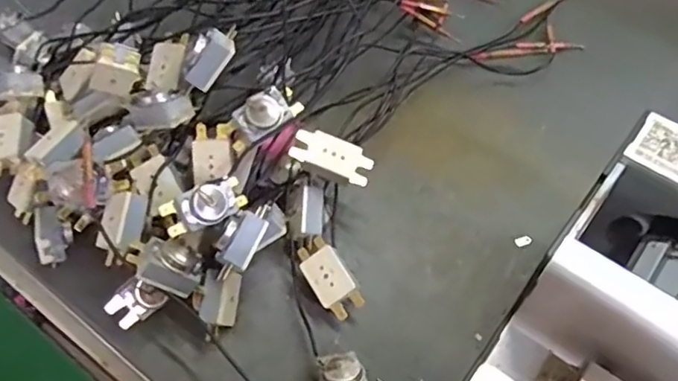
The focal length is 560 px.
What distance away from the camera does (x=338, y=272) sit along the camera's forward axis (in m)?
0.400

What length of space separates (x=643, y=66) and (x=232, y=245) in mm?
412

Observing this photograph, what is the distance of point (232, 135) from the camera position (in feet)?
1.349

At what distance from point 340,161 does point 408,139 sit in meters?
0.105

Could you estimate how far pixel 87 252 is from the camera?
431 mm

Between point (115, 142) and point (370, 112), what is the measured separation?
0.200 m

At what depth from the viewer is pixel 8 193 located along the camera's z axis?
451 mm

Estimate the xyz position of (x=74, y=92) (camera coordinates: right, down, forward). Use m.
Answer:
(-0.214, -0.079, 0.456)

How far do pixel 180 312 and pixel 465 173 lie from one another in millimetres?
260

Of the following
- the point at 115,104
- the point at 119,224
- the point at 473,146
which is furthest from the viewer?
the point at 473,146

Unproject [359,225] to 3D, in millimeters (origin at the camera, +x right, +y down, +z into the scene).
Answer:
(16, 28, 453)

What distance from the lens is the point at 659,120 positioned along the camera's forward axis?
0.308 meters

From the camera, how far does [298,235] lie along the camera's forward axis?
0.422 metres

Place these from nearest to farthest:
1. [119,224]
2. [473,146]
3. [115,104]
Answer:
[119,224], [115,104], [473,146]

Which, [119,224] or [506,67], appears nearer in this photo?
[119,224]

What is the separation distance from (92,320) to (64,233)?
7.0 cm

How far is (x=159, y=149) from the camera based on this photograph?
1.409 ft

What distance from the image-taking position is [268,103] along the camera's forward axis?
0.401 meters

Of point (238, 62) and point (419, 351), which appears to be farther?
point (238, 62)

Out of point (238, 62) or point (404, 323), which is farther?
point (238, 62)

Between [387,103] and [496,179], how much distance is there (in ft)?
0.383

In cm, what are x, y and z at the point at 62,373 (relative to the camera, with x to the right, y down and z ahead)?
(-21.0, 14.0, 42.9)

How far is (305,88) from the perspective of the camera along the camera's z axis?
493mm
